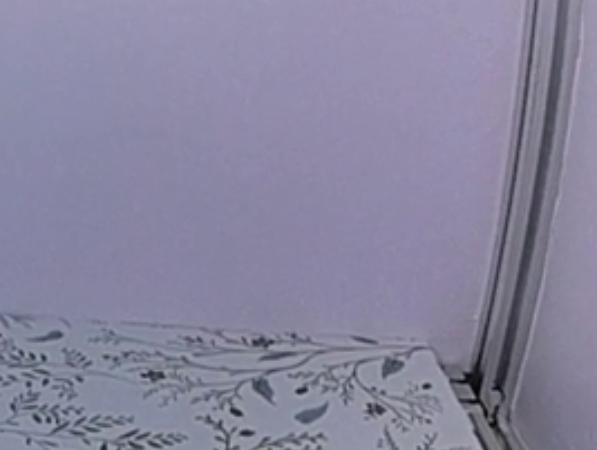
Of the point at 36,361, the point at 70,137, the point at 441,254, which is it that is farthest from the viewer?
the point at 441,254

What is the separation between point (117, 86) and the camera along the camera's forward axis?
500 millimetres

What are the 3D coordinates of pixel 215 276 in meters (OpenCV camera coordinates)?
(-0.059, 0.037, 0.544)

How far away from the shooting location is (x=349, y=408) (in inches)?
18.22

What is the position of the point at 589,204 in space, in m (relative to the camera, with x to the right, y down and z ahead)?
(0.187, -0.015, 0.468)

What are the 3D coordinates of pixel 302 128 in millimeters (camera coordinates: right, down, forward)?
(4, -65, 519)

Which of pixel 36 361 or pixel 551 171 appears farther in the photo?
pixel 551 171

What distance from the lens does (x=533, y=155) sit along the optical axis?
51.4 centimetres

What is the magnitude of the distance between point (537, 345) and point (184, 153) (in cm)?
28.5

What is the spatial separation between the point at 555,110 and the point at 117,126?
0.983 ft

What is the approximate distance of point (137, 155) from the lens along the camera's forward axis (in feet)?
1.687

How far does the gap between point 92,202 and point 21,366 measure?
0.126 meters

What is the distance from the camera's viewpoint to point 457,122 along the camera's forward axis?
52.6 centimetres

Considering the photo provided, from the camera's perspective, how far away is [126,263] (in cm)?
53.5

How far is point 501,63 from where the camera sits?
51.8cm

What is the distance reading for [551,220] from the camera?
20.48 inches

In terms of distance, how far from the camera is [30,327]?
518 millimetres

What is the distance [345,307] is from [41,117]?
0.257 metres

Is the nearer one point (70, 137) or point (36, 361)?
point (36, 361)

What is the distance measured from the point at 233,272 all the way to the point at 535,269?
0.714ft

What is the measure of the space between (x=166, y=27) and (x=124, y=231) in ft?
0.478

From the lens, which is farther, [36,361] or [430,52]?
[430,52]

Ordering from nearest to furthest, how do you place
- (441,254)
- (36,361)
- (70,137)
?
(36,361), (70,137), (441,254)
